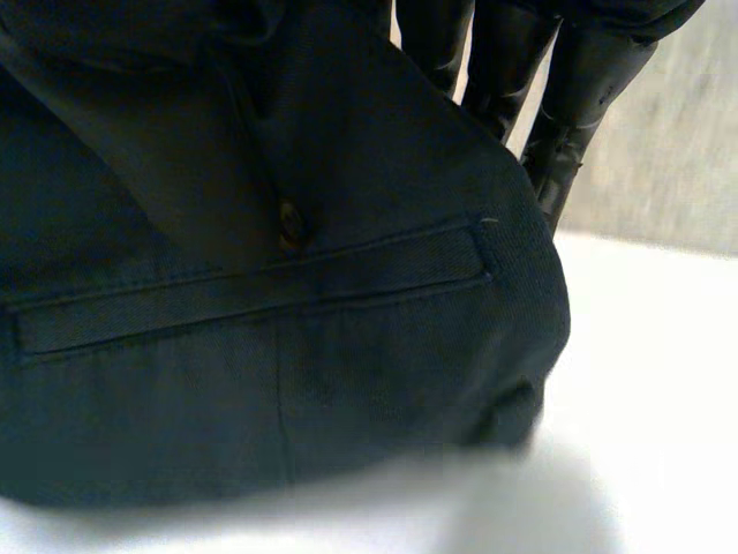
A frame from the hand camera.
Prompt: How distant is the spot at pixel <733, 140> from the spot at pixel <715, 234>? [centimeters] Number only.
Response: 9.3

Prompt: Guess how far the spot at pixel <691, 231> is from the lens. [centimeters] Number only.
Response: 47.3

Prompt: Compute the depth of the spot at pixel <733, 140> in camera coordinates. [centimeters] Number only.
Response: 43.5

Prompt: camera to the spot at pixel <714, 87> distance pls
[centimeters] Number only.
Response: 43.4

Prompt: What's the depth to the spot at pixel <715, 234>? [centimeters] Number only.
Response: 46.2

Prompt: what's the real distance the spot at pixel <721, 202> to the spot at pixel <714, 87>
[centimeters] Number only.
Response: 11.2

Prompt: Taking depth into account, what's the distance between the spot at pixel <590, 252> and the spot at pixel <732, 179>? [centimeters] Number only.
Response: 14.4

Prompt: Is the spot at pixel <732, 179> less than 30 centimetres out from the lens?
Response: no

